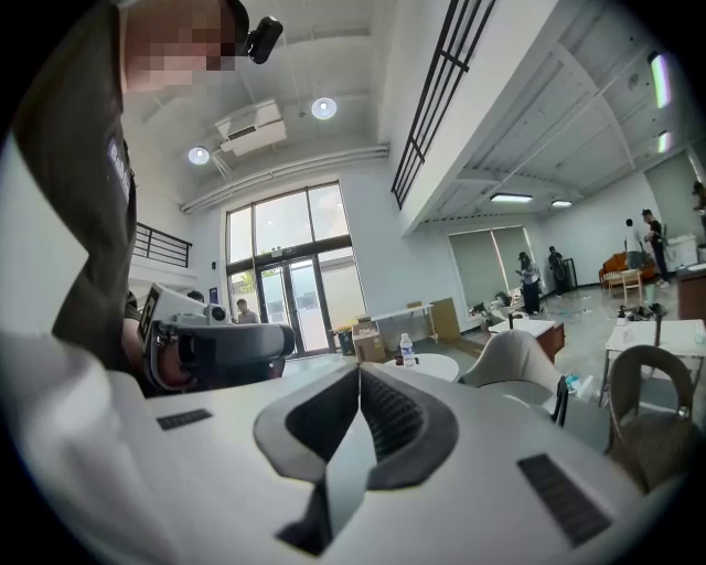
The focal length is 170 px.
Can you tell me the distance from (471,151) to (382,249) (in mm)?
2540

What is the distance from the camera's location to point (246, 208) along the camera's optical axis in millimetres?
4031

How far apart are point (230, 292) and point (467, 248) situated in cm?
630.8

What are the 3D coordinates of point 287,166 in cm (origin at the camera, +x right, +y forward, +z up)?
(-172.3, 340.8, 282.8)

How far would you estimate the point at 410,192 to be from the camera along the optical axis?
268.1cm

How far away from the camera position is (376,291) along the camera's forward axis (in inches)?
138.42

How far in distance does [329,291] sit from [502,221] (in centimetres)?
542.6

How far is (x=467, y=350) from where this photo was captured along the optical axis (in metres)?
2.39

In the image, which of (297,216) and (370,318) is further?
(297,216)

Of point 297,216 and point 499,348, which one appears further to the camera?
point 297,216

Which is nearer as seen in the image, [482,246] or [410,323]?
[410,323]

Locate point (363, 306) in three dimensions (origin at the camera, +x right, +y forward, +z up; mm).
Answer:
(124, 3753, -554)

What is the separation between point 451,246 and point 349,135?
3.98 meters

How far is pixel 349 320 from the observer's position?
3.71 m

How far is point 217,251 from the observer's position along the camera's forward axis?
141.18 inches

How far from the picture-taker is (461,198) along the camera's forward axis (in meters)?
2.73

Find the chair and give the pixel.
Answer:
[510, 360]

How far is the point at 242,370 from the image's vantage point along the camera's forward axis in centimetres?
10.2
